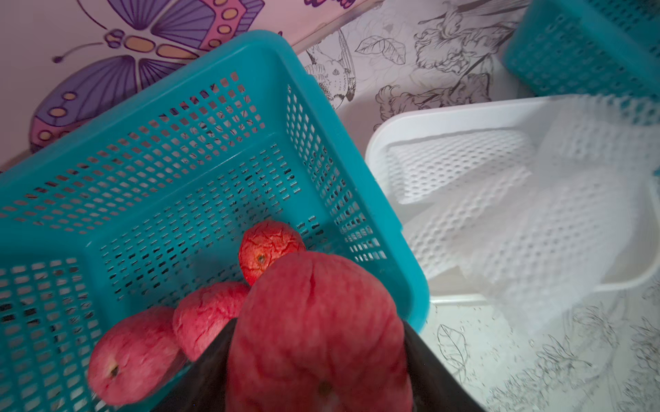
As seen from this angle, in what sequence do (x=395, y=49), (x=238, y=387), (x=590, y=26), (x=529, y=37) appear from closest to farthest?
(x=238, y=387) → (x=590, y=26) → (x=529, y=37) → (x=395, y=49)

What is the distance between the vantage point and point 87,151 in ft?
0.666

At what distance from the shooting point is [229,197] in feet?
0.926

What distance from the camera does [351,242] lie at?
23.8 centimetres

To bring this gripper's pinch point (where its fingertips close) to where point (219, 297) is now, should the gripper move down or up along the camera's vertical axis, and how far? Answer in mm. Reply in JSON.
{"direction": "down", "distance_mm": 31}

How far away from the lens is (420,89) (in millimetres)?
291

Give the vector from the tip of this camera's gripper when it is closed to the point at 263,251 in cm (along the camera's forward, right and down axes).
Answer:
(11.4, -5.0, -0.8)

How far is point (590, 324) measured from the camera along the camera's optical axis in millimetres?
243

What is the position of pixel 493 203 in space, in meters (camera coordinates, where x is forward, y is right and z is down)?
(0.202, 0.152, 0.001)

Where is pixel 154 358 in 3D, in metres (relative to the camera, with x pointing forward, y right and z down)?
(0.203, -0.145, 0.129)

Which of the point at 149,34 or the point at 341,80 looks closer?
the point at 149,34

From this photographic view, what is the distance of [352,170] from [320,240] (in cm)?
11.4

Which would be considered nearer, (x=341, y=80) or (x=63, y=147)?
(x=63, y=147)

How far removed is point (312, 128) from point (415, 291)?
14.5cm

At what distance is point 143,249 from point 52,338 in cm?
10.1

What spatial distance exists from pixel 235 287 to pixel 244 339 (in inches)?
6.80

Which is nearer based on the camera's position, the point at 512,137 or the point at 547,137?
the point at 547,137

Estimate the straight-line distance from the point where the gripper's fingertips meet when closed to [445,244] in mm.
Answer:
157

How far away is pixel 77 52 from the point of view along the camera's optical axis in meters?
0.211

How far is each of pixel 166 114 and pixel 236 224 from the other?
0.126 m

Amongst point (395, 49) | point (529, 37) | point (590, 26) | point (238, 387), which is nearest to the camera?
point (238, 387)

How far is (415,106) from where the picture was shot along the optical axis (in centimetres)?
28.8

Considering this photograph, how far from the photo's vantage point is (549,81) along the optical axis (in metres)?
0.248

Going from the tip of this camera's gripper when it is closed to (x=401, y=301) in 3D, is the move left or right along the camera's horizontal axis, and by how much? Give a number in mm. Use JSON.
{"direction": "right", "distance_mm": 61}

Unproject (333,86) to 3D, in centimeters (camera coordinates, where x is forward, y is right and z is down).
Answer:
(29.8, 1.9, -14.0)

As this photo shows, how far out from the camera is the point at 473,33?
0.298 metres

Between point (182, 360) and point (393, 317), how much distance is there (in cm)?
24.4
